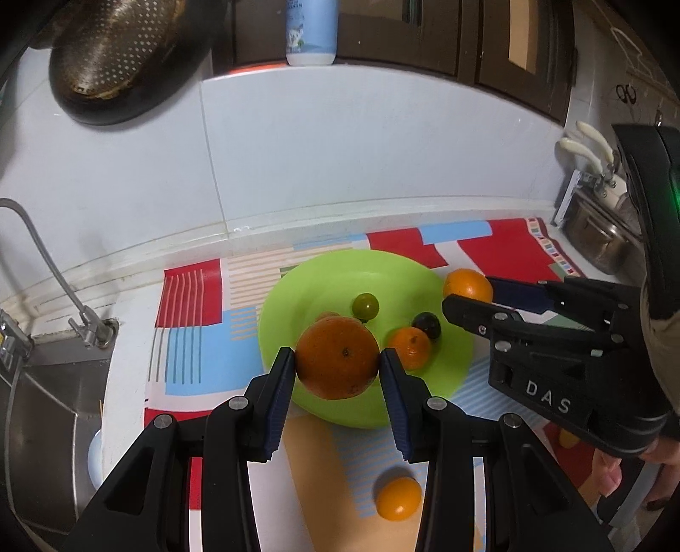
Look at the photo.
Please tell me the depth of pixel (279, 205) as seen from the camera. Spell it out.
Three hundred twenty millimetres
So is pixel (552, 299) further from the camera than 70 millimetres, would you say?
Yes
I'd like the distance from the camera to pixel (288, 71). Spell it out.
Two hundred one millimetres
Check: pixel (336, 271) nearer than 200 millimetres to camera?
No
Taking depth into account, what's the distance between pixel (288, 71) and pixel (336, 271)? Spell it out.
Two hundred forty millimetres
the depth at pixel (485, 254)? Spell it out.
Three hundred sixty-five millimetres
